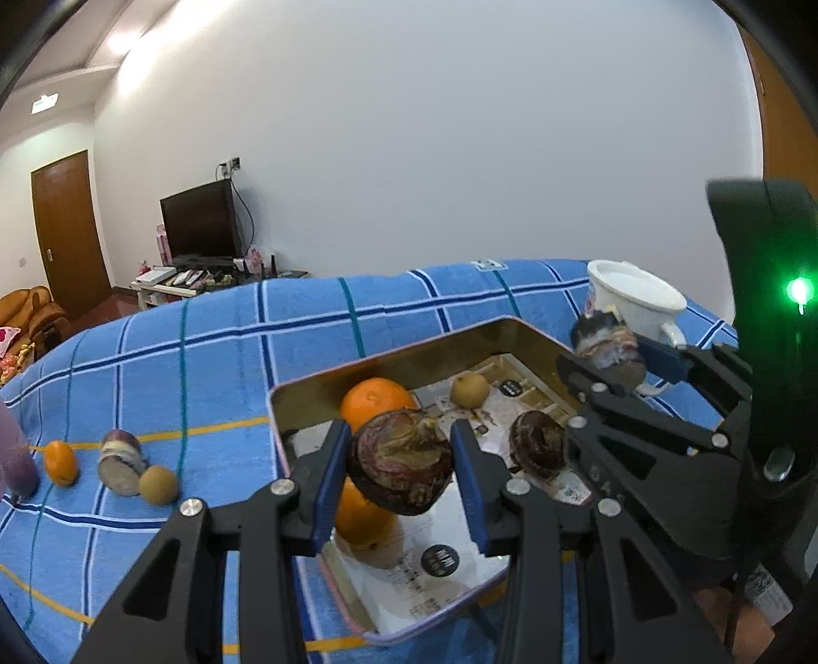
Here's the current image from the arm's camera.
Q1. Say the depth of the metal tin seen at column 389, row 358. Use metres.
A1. 0.209

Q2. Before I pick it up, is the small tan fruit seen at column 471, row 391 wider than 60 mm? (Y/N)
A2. N

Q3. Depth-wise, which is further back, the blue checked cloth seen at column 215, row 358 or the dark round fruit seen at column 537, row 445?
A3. blue checked cloth

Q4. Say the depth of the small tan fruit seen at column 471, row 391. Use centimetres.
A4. 21.5

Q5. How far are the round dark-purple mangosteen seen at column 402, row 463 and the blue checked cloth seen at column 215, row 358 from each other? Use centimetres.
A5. 20.4

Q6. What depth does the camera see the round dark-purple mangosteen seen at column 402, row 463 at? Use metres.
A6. 0.100

